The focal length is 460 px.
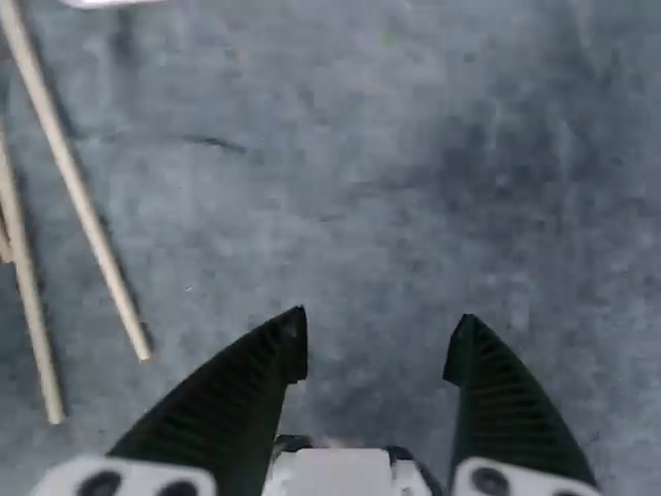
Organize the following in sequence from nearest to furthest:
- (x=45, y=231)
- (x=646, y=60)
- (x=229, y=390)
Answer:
(x=229, y=390)
(x=646, y=60)
(x=45, y=231)

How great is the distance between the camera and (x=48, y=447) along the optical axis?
0.234 m

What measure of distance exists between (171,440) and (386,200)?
0.148m

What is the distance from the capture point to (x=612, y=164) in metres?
0.205

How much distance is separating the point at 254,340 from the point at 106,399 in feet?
0.522

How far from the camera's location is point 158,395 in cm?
22.9

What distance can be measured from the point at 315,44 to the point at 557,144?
0.375 ft

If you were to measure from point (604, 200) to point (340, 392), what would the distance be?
0.488 ft

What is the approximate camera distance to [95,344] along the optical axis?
226 mm

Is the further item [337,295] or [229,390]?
[337,295]

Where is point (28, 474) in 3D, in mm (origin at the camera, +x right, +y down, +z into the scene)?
(-159, 116, 236)

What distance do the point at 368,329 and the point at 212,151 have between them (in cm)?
10.9

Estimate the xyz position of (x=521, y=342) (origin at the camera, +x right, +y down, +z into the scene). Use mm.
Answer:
(84, 44, 218)

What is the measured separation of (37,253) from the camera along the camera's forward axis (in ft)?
0.725

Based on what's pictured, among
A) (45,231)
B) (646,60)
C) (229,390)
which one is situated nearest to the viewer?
(229,390)

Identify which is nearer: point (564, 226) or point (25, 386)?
point (564, 226)

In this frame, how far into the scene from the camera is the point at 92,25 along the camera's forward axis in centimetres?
20.9

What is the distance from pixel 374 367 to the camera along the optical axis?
0.726 ft

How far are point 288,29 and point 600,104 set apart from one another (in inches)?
5.47

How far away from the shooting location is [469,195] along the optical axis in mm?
209

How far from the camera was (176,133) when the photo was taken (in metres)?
0.212

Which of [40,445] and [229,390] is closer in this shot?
[229,390]

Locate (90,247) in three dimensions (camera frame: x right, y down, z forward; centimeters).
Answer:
(-11.7, 0.0, 22.0)
